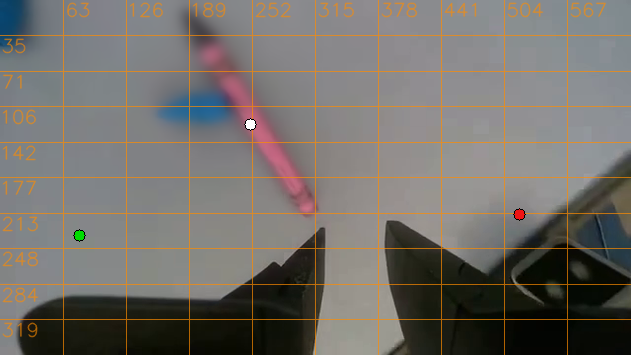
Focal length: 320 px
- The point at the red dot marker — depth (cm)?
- Approximately 19.7 cm.
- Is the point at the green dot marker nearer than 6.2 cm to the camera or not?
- No.
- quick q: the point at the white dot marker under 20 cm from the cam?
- Yes.
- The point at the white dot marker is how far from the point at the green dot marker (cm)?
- Approximately 8.1 cm.
